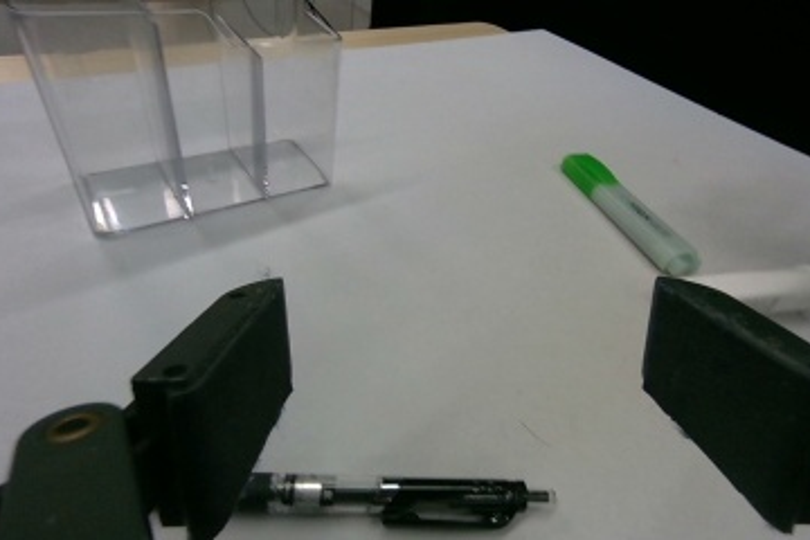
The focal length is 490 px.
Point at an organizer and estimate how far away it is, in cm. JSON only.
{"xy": [185, 84], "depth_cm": 20.9}
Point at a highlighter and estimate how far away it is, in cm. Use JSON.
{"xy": [669, 253], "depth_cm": 28.3}
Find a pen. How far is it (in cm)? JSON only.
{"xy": [478, 502], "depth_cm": 16.3}
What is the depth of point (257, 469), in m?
0.165
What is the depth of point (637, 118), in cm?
46.8
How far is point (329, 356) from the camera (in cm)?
20.4
